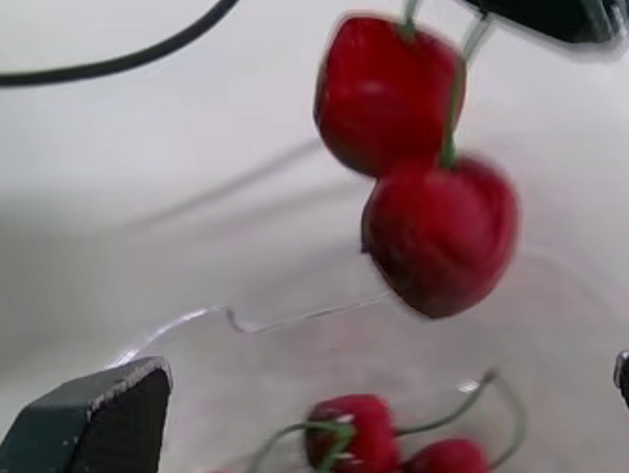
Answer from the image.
The estimated depth of point column 477, row 230 from the camera is 12 cm.
Behind point column 475, row 296, at a greater camera distance, sits point column 31, row 364, by 13 cm.
The distance from the camera to point column 368, row 472 is 22 cm.
